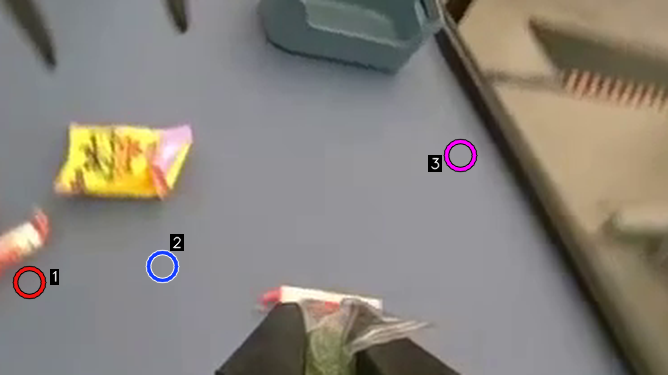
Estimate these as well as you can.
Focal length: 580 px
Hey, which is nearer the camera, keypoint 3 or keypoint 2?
Keypoint 2.

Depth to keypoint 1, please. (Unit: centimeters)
Around 28.9 centimetres.

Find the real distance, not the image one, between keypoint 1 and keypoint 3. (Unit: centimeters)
Around 35.4 centimetres.

